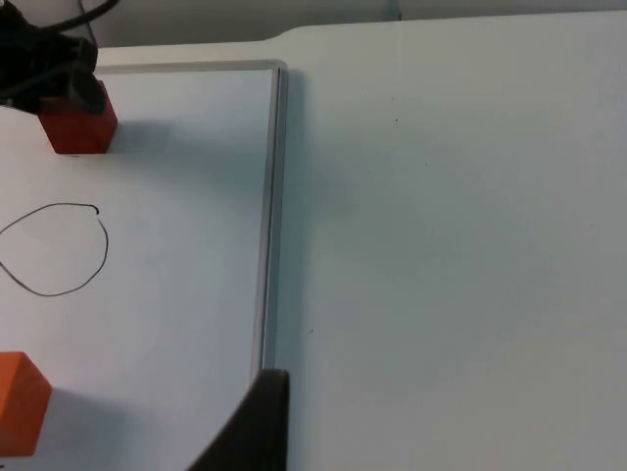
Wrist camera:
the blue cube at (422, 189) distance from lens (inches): not in this picture
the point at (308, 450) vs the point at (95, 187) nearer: point at (308, 450)
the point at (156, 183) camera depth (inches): 21.6
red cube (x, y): (79, 127)
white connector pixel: not in the image
